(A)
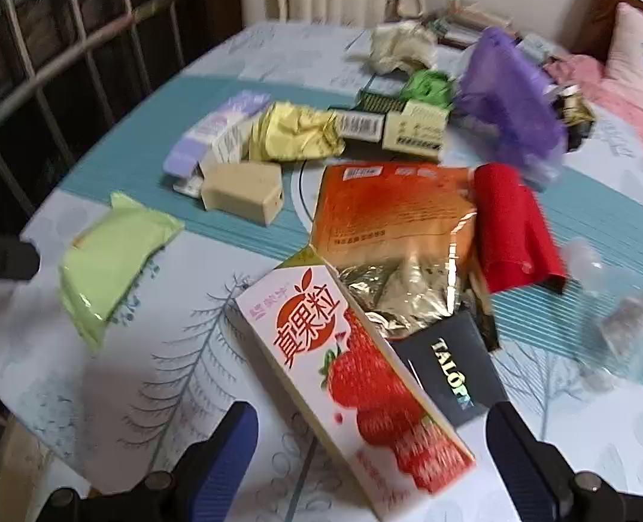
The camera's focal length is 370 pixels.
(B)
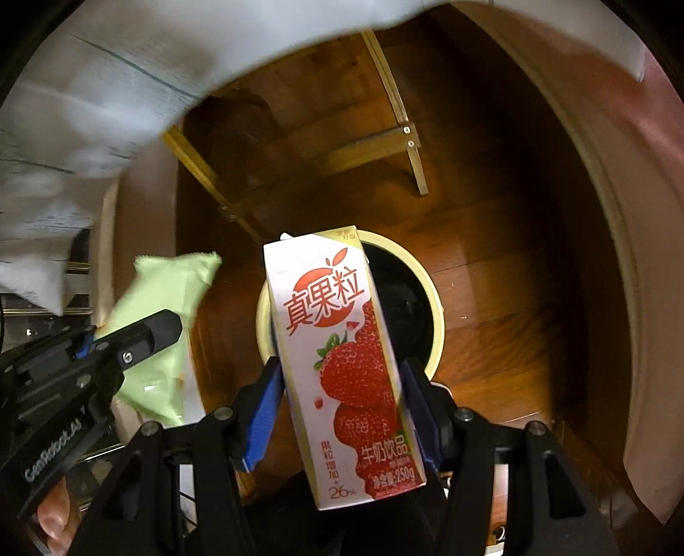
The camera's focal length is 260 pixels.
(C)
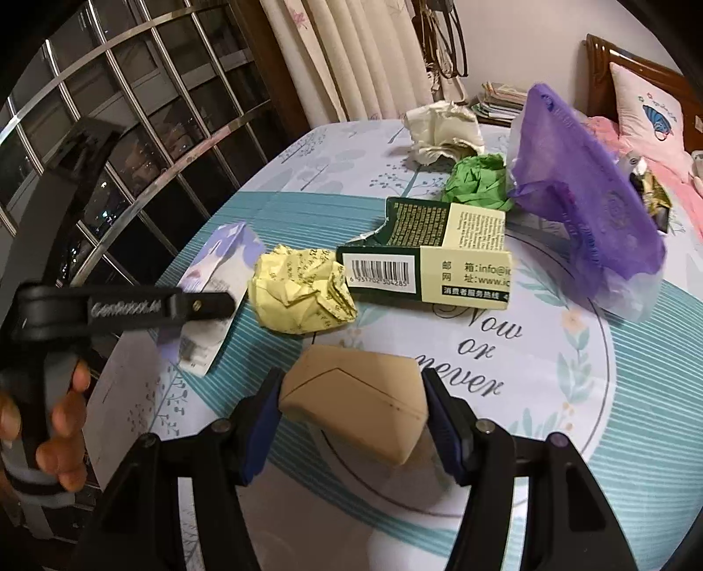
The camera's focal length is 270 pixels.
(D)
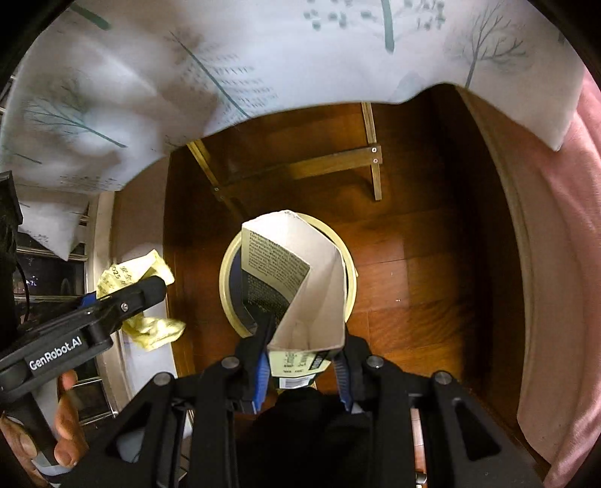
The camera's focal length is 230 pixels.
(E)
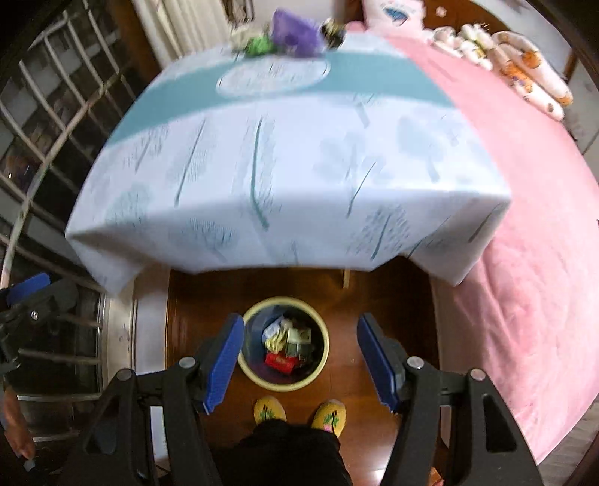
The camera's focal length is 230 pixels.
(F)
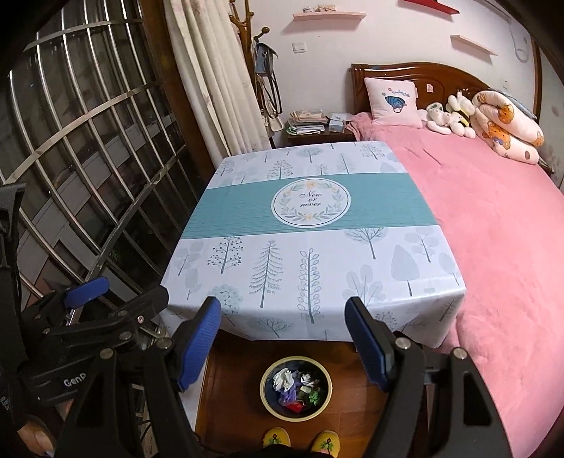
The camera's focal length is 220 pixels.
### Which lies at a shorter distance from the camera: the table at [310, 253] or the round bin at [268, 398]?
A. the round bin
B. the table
B.

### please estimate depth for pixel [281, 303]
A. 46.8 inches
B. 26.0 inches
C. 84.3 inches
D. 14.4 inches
D.

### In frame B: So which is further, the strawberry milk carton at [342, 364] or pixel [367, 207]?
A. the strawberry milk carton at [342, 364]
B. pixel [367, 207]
B.

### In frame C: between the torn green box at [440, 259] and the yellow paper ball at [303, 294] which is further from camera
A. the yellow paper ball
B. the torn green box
A.

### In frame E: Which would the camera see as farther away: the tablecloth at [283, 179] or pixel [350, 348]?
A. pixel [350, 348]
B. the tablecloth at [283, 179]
A.

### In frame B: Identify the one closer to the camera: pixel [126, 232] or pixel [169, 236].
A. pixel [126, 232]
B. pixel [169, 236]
A.

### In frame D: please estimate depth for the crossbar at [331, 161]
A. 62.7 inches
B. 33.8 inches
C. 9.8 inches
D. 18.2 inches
D.

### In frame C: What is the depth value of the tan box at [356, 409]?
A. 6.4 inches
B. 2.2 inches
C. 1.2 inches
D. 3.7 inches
D.

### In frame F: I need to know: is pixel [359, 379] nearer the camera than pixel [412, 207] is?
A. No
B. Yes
A.

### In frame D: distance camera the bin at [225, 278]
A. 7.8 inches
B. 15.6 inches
B.

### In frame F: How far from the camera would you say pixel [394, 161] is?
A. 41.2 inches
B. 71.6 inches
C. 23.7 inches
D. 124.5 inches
C.

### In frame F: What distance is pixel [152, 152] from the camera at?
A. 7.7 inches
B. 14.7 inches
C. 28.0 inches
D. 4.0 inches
C.

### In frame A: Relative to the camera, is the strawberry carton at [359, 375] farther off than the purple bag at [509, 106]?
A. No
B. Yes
A.

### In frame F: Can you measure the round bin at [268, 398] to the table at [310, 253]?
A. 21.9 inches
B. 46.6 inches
A.

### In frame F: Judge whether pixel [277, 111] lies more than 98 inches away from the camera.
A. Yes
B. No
B.

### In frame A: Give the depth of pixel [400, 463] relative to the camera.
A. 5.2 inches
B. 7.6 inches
A.

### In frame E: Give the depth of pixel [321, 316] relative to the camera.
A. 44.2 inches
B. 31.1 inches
B.

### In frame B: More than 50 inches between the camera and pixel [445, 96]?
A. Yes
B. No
B.

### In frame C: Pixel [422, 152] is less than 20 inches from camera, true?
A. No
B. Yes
B.

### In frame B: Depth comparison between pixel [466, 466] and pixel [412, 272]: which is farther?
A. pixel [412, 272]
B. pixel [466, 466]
A.

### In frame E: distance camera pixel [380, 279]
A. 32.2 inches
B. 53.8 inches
A.

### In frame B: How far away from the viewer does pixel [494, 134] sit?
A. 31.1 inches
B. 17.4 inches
B.

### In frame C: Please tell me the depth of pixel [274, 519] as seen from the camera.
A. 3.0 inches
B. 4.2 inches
B.

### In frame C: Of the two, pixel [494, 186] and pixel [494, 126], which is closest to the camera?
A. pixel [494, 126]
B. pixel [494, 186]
B.

